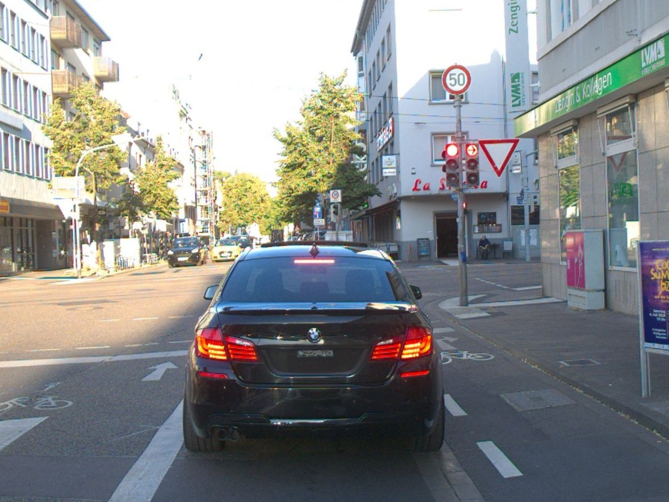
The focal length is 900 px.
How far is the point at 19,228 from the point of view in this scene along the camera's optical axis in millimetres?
46041

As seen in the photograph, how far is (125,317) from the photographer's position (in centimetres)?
1756

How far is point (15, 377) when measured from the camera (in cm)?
1024

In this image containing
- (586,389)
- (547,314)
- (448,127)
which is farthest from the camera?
(448,127)

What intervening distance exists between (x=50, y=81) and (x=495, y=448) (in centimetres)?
5080

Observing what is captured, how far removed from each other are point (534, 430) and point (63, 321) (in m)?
12.0

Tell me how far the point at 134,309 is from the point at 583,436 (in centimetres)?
1383

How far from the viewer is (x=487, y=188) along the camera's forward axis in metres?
47.1

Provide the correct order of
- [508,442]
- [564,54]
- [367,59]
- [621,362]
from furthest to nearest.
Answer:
[367,59], [564,54], [621,362], [508,442]

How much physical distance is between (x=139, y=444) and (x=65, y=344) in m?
7.00

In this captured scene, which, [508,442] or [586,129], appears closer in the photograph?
[508,442]

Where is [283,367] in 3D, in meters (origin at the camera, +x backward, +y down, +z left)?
(-5.78, 0.71, 0.32)

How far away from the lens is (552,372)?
9483mm

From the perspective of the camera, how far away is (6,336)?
14690 millimetres

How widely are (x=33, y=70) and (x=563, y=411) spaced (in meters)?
47.0

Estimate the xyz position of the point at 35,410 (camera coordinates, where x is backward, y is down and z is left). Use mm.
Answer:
(-8138, 1372, 2704)

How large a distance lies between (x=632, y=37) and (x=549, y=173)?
4682mm

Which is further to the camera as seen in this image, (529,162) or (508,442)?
(529,162)

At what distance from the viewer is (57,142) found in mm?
44789

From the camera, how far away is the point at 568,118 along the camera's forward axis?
53.6 ft

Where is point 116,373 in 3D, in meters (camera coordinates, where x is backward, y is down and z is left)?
(-10.35, 1.34, 2.50)

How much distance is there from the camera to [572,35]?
16.9m

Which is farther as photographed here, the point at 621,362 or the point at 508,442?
the point at 621,362
